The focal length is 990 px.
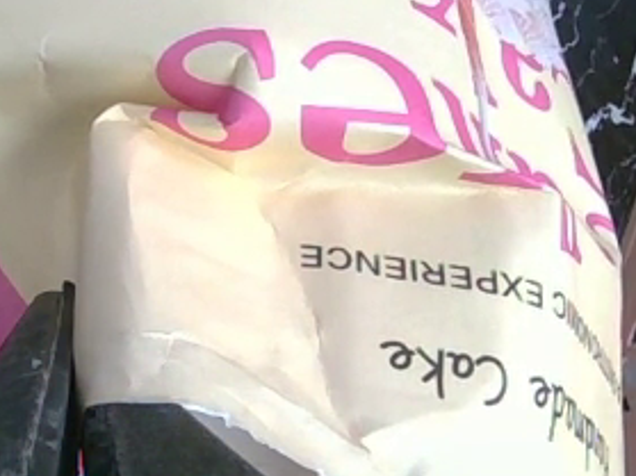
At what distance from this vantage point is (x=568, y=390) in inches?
5.74

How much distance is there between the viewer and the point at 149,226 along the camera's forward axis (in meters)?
0.124

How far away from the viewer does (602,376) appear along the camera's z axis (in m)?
0.157

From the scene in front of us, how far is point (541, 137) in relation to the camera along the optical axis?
17.5 centimetres

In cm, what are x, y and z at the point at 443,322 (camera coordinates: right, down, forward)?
(1.6, 1.1, 13.8)

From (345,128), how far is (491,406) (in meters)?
0.041

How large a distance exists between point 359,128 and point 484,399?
0.128 ft

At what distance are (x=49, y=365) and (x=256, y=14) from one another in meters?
0.061

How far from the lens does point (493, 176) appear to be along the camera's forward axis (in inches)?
5.91

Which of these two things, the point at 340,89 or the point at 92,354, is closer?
the point at 92,354

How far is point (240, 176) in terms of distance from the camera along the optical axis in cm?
13.7

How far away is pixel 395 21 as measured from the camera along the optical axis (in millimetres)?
156

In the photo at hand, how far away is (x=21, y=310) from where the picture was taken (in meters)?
0.133

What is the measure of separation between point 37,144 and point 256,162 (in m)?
0.032

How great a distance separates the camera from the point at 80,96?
137mm

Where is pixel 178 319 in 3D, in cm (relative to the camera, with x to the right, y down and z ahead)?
(-1.7, 1.0, 11.9)

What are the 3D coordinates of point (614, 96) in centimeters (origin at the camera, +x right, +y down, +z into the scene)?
(14.8, -7.3, 54.9)

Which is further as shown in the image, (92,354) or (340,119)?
(340,119)

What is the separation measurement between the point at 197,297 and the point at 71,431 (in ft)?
0.111

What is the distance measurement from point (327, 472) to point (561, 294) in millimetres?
51
